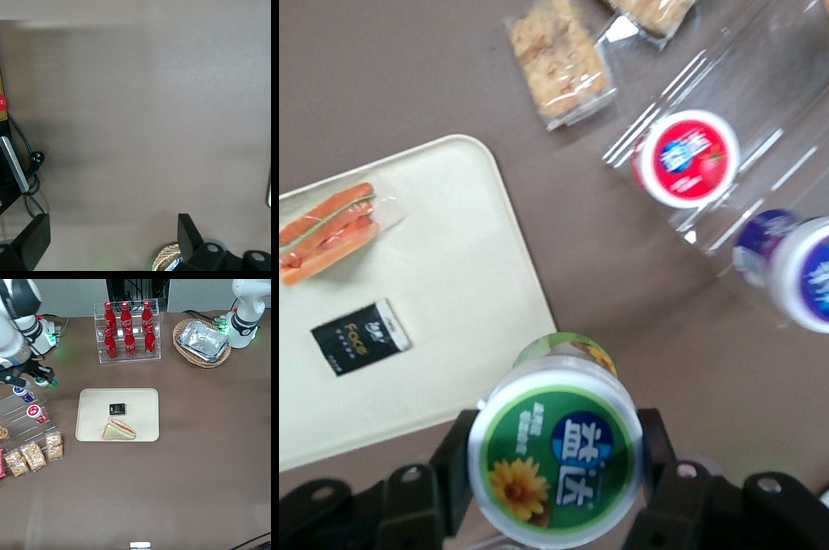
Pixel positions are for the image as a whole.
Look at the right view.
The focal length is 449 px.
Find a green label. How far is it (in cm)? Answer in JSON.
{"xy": [554, 446], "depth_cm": 13.3}
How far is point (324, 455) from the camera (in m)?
0.48
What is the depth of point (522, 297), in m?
0.45
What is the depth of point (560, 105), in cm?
35.6
